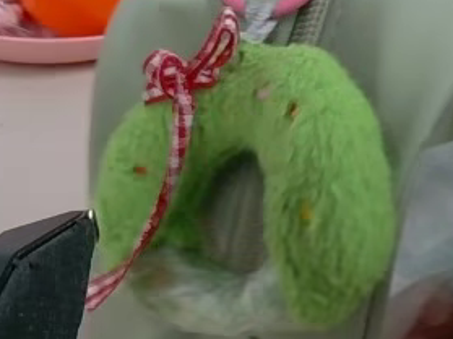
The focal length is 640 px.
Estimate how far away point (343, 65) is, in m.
0.13
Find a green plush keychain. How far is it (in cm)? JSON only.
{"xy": [283, 104], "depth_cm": 11.1}
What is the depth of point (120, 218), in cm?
12.5
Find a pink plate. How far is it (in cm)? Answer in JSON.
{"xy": [33, 51], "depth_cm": 39.8}
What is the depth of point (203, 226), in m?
0.13
